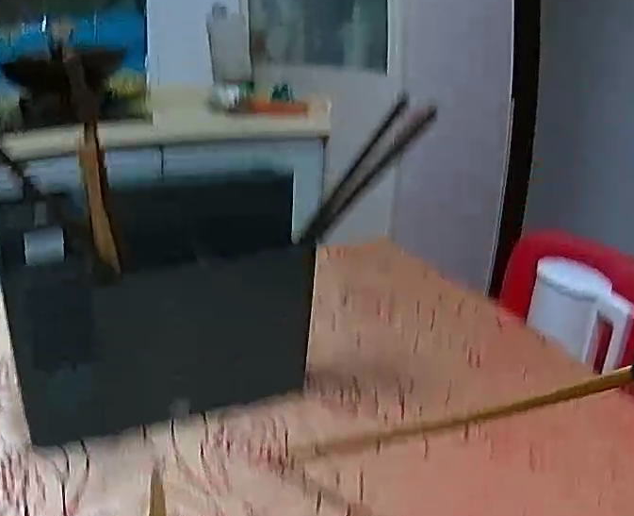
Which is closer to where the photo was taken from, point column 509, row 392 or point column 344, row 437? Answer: point column 344, row 437
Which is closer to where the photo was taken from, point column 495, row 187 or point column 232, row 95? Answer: point column 495, row 187
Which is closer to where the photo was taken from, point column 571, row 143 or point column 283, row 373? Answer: point column 283, row 373
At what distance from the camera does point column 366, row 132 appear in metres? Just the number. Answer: 1.21
